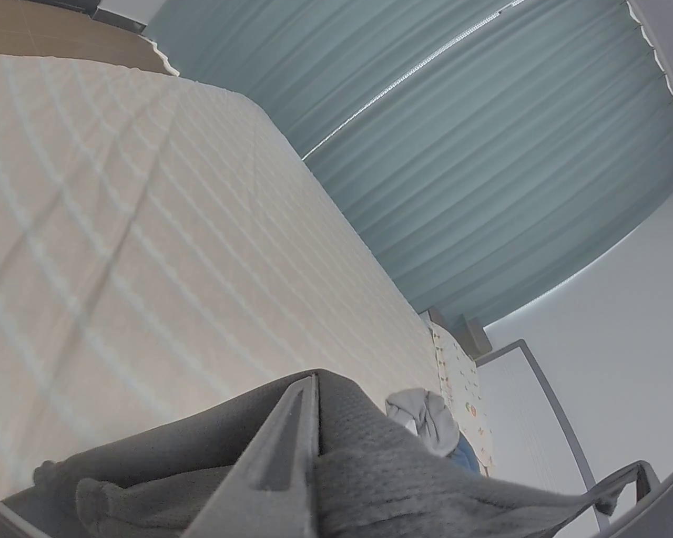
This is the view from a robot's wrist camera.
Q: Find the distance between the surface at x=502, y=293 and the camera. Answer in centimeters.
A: Around 175.2 centimeters.
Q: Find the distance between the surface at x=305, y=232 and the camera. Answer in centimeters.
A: Around 85.6 centimeters.
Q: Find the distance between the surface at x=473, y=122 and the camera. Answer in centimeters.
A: Around 132.9 centimeters.
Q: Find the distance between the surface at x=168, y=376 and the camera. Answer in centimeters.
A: Around 29.2 centimeters.
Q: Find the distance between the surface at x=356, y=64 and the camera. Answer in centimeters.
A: Around 129.4 centimeters.
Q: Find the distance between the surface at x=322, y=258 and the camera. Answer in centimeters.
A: Around 85.1 centimeters.
